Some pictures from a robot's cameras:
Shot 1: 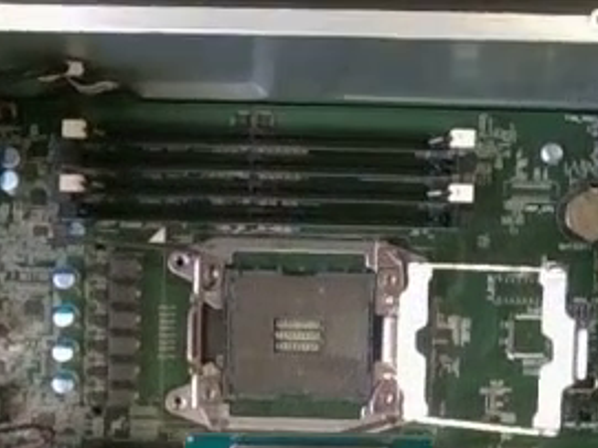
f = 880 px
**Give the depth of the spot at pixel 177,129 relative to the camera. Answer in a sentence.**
The distance between the lens and the spot at pixel 177,129 is 34.6 cm.

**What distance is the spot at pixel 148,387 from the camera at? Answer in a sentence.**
The camera sees the spot at pixel 148,387 at a depth of 34.2 cm.

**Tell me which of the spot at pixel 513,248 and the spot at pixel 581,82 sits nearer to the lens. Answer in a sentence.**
From the camera's viewpoint, the closer of the spot at pixel 513,248 and the spot at pixel 581,82 is the spot at pixel 581,82.

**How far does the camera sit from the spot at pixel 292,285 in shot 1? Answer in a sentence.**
The camera sees the spot at pixel 292,285 in shot 1 at a depth of 34.5 cm.

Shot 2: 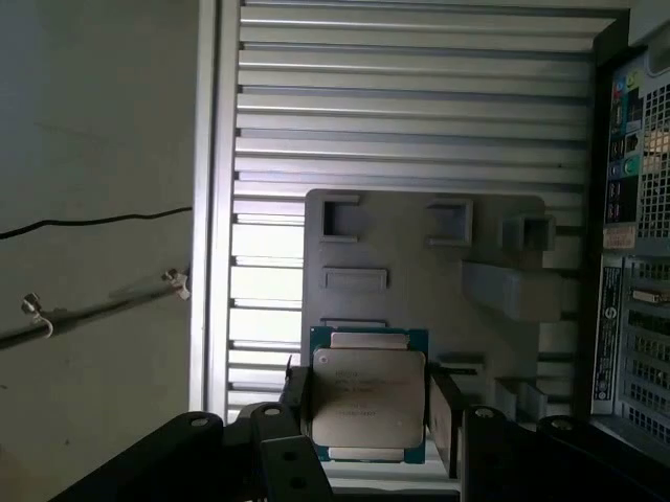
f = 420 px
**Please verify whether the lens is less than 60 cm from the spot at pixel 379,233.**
Yep

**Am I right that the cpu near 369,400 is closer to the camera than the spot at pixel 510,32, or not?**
Yep

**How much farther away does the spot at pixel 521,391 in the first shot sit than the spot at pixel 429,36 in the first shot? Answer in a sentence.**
The spot at pixel 521,391 in the first shot sits deeper in the scene than the spot at pixel 429,36 in the first shot, by 15.0 cm.

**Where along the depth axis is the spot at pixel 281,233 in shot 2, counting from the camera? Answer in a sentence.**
Relative to the camera, the spot at pixel 281,233 in shot 2 sits at a depth of 38.5 cm.

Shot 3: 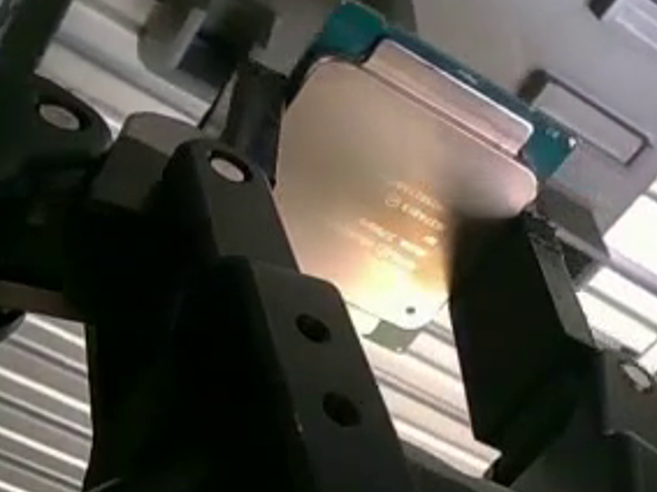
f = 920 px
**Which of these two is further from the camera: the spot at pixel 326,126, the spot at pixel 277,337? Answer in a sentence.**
Out of the spot at pixel 326,126 and the spot at pixel 277,337, the one further from the camera is the spot at pixel 326,126.

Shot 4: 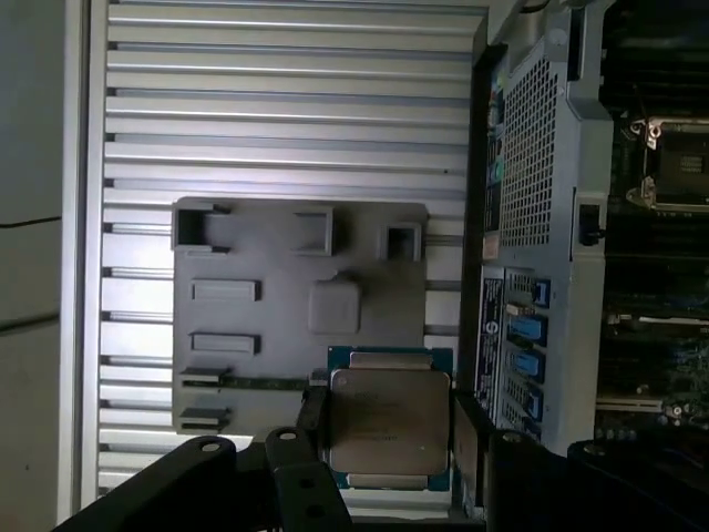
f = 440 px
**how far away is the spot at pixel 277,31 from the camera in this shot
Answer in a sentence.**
The camera sees the spot at pixel 277,31 at a depth of 37.8 cm.

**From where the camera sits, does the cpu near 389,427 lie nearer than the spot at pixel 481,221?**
Yep

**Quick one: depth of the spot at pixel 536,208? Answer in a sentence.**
Along the camera's viewing axis, the spot at pixel 536,208 is 25.7 cm out.

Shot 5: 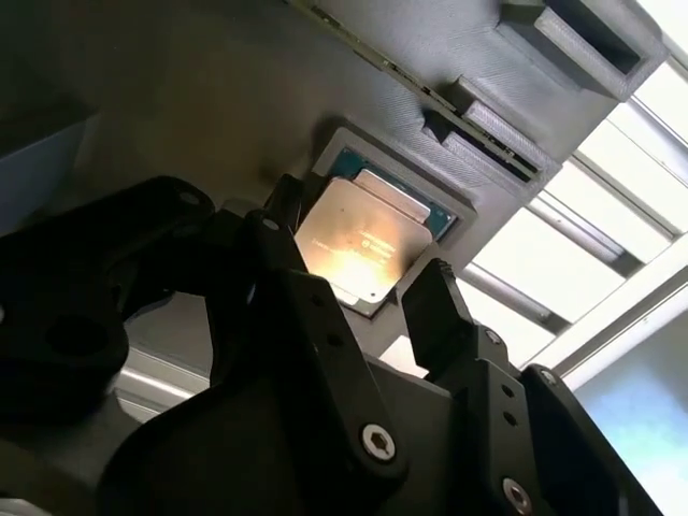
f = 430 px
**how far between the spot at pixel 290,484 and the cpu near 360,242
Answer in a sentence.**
The distance from the spot at pixel 290,484 to the cpu near 360,242 is 9.6 cm.

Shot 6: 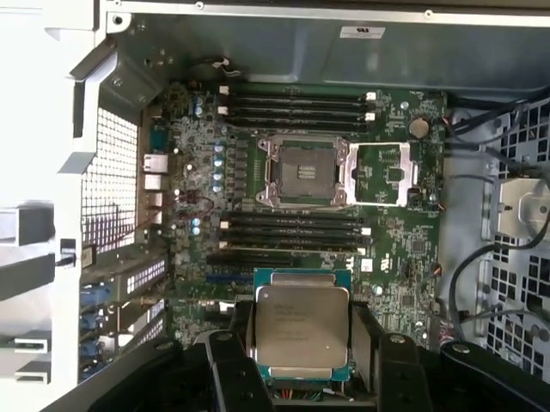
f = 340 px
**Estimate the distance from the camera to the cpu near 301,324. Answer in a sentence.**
The camera is separated from the cpu near 301,324 by 15.6 cm.

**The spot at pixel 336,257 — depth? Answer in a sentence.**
The spot at pixel 336,257 has a depth from the camera of 36.1 cm.

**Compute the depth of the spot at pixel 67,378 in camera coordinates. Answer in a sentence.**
The camera sees the spot at pixel 67,378 at a depth of 21.3 cm.

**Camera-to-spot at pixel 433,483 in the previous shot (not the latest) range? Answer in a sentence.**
The depth of the spot at pixel 433,483 in the previous shot (not the latest) is 6.9 cm.

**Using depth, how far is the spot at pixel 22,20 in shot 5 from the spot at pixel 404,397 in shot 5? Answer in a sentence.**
From the spot at pixel 22,20 in shot 5 to the spot at pixel 404,397 in shot 5 it is 15.0 cm.

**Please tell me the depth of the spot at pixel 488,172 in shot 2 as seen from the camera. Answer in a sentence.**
From the lens, the spot at pixel 488,172 in shot 2 is about 37.9 cm away.

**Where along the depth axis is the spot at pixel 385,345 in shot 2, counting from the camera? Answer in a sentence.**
In camera coordinates, the spot at pixel 385,345 in shot 2 has a depth of 16.0 cm.

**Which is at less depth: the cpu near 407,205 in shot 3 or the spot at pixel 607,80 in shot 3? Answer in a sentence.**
For the cpu near 407,205 in shot 3 versus the spot at pixel 607,80 in shot 3, closer to the camera is the cpu near 407,205 in shot 3.

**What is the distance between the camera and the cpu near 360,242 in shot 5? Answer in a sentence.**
The depth of the cpu near 360,242 in shot 5 is 14.8 cm.

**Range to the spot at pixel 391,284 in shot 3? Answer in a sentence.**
The scene depth at the spot at pixel 391,284 in shot 3 is 14.6 cm.

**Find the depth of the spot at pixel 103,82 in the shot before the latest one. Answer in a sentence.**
Looking through the camera, the spot at pixel 103,82 in the shot before the latest one is about 13.3 cm away.

